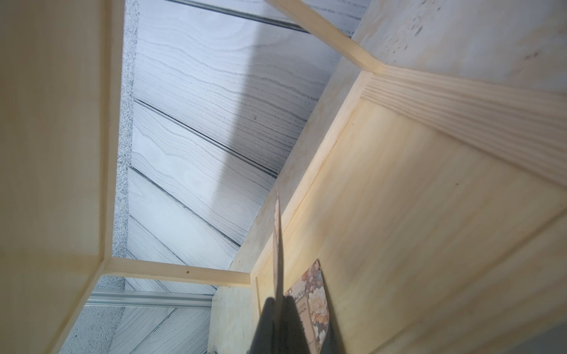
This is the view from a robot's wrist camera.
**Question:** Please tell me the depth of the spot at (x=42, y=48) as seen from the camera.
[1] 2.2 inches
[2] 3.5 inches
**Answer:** 2

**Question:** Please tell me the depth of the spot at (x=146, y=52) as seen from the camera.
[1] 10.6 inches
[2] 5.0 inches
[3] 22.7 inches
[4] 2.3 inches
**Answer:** 1

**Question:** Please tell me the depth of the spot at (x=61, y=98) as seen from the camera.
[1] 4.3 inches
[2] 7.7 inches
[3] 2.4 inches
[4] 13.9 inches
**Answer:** 1

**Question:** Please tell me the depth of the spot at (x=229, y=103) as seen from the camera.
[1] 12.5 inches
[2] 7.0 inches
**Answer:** 1

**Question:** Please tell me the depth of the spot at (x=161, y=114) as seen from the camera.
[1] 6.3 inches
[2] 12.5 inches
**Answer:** 2

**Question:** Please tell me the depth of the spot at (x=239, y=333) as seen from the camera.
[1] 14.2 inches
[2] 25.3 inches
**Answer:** 1

